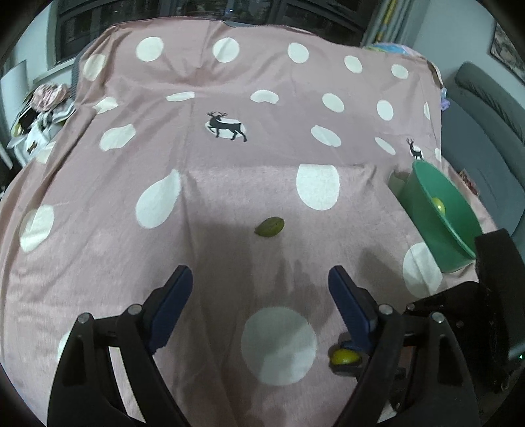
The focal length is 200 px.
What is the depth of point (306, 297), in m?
0.17
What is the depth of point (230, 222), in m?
0.20
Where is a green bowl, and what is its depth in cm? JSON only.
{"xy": [423, 226], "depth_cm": 20.7}
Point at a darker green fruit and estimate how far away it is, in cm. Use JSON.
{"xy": [269, 226], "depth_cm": 19.7}
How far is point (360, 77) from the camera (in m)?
0.47
